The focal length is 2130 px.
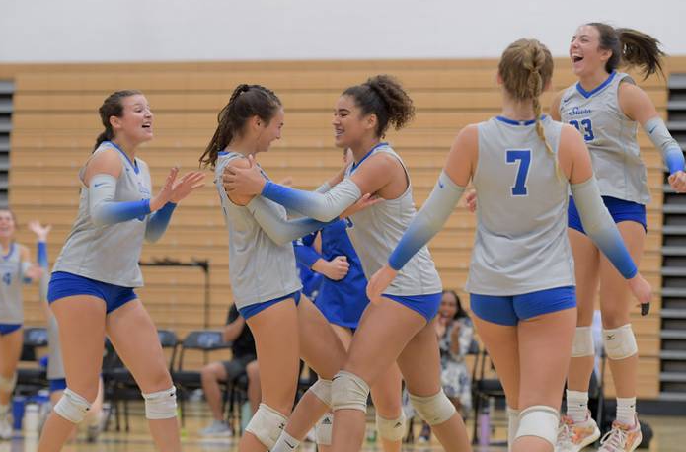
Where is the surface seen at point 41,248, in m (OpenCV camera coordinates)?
(-2.43, 0.18, 17.28)

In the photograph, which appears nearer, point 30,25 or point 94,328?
point 94,328

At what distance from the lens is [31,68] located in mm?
26077

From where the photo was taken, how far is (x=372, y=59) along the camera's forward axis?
24.8m

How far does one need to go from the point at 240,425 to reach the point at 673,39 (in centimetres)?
724

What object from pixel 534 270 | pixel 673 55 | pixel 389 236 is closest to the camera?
pixel 534 270

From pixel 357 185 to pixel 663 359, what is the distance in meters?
15.3

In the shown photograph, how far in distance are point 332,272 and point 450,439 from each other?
93cm

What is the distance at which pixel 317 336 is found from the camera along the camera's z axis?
28.8 ft

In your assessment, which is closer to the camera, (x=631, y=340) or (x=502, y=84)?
(x=502, y=84)

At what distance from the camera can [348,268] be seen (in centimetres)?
980

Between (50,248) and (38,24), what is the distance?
9.08 feet

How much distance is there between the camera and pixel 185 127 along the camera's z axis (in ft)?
83.5

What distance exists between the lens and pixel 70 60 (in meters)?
25.8

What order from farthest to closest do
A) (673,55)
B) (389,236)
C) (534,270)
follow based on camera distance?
(673,55), (389,236), (534,270)

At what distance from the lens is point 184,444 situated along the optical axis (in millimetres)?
16993

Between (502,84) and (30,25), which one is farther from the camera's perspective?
(30,25)

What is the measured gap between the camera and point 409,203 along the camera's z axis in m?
9.05

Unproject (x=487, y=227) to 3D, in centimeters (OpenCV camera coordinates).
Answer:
(52, 1, 766)

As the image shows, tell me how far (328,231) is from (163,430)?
230 centimetres

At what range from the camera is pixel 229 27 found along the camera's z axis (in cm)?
2525

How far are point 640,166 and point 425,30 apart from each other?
49.4 feet

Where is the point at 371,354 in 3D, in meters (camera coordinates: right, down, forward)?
(0.11, 0.51, 8.52)
